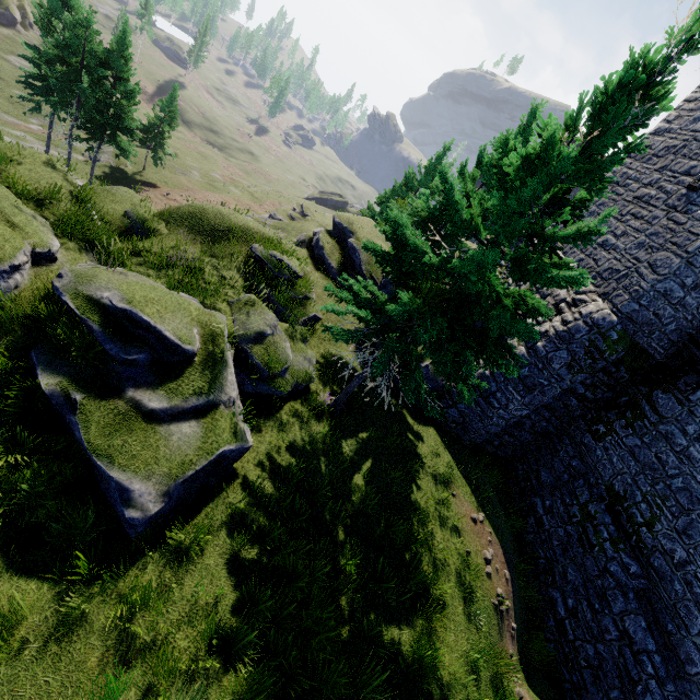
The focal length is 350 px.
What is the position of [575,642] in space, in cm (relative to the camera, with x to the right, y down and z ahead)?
(772, 1001, 1197)

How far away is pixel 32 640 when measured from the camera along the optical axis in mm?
5645

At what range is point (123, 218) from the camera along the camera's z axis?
15.1 metres

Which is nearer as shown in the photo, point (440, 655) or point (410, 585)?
point (440, 655)

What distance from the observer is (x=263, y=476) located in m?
9.77

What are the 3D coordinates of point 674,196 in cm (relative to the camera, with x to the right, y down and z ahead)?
(1330, -630, 1436)

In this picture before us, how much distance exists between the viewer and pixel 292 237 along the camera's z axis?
3984cm

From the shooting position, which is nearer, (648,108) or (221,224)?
(648,108)

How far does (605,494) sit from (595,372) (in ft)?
16.2

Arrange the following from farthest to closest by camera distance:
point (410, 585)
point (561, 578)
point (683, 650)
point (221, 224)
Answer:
1. point (221, 224)
2. point (561, 578)
3. point (683, 650)
4. point (410, 585)

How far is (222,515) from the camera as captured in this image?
27.6ft

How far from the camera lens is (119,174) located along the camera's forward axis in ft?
126

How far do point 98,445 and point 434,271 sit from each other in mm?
8793

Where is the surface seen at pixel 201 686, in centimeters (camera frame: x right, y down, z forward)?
(-256, 580, 604)

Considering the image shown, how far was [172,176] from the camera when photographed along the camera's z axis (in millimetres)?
45094

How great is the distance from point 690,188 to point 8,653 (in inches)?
921

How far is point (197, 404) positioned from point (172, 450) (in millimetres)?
1181

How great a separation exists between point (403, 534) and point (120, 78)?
3857 cm

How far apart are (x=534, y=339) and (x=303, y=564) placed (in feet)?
24.4

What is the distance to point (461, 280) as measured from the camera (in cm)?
774

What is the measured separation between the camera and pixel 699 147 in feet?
47.9

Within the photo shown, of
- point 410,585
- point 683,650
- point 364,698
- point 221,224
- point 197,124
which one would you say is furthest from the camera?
point 197,124
